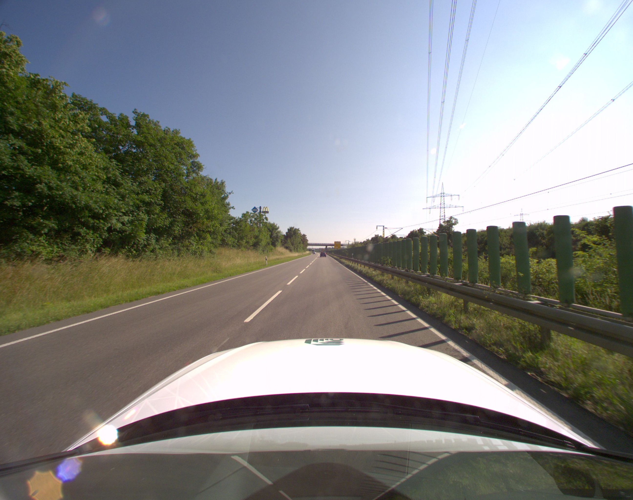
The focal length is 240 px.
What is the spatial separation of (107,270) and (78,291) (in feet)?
6.14

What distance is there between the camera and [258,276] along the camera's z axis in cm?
1595

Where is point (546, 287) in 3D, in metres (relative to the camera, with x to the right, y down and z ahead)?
(6.56, 1.11, 6.90)

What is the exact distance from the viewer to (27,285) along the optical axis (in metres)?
7.52

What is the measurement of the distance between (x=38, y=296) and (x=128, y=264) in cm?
554

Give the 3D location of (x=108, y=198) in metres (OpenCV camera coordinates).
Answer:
(-9.24, -2.16, 10.29)

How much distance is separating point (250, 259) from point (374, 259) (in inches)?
752

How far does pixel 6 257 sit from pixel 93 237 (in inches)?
138

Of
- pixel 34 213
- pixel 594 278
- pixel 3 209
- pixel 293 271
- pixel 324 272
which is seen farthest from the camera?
pixel 293 271

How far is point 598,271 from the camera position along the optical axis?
5822mm

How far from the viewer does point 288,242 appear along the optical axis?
79.7 meters

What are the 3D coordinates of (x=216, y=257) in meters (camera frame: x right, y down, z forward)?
(-9.76, 0.79, 22.06)

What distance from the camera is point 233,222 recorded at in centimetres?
2932

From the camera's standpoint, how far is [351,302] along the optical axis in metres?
7.00

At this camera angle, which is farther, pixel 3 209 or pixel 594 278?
pixel 3 209

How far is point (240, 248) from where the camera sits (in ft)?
105

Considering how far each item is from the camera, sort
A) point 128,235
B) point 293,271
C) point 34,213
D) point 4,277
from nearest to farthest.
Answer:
1. point 4,277
2. point 34,213
3. point 128,235
4. point 293,271

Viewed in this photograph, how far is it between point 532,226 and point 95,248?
57.1 m

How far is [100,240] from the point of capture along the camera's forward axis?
1186 cm

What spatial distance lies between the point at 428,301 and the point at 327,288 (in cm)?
444

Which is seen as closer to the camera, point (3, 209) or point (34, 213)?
point (3, 209)

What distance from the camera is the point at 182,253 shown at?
17.1 meters

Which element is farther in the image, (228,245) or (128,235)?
(228,245)
